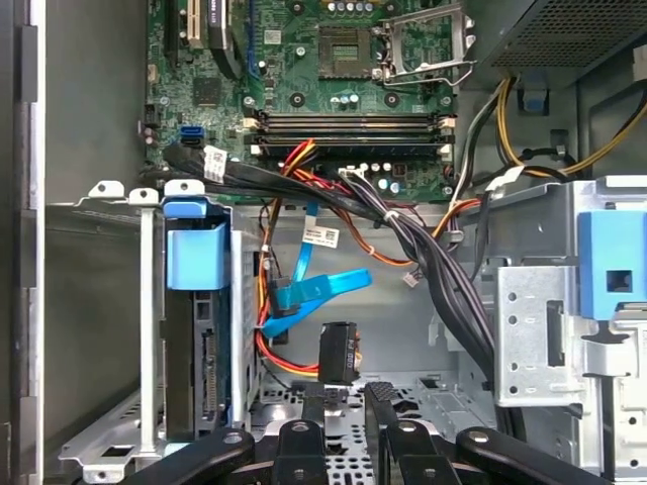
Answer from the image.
Q1. distance camera the black connector located at (338, 353)
Answer in millimeters.
A1. about 194mm

Q2. Depth reading at the cage located at (101, 304), in millimeters?
A2. about 253mm

Q3. what is distance of point (69, 104) to the camera
Answer in millimeters.
A3. about 219mm

Q4. Work out how far point (57, 243) is from the camera's viewpoint. Answer in millimeters.
A4. about 212mm

Q5. Taking point (624, 388) as the closer one, how much farther is point (392, 107), in millimeters?
A5. about 148mm

Q6. quick q: point (271, 355) under 100mm from the cam?
A6. no

